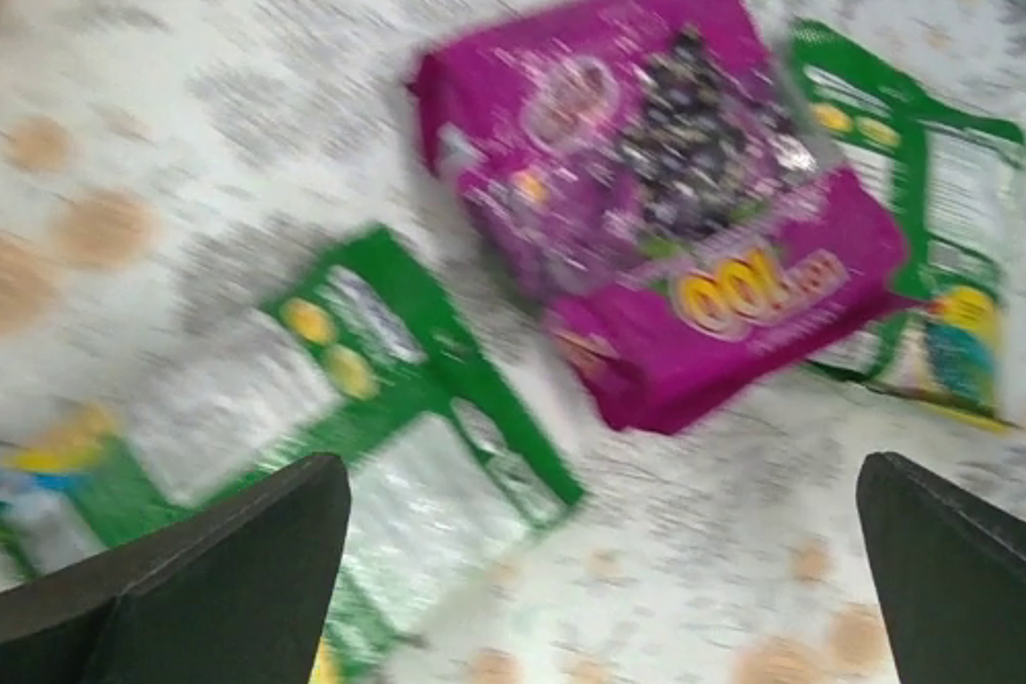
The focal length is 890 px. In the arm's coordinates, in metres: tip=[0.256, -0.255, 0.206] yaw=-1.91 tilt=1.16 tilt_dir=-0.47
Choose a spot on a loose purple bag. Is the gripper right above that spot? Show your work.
Loose purple bag: pixel (669, 190)
Going straight down, the gripper lands at: (463, 529)
Offset right in the picture ≈ 0.065 m
Offset up in the picture ≈ 0.123 m
Picture right, in the arm's axes = (cos(yaw), sin(yaw)) = (cos(-1.91), sin(-1.91)) = (-0.333, -0.943)
Picture up, in the arm's axes = (-sin(yaw), cos(yaw)) = (0.943, -0.333)
Move = offset right × picture right + offset up × picture up = 0.065 × (-0.333, -0.943) + 0.123 × (0.943, -0.333) = (0.094, -0.102) m
New position = tip + move = (0.256, -0.255) + (0.094, -0.102) = (0.350, -0.357) m
Length of the move = √(0.094² + (-0.102)²) = 0.139 m
Lined up (within 0.02 m)? 0.139 ≥ 0.02, so no
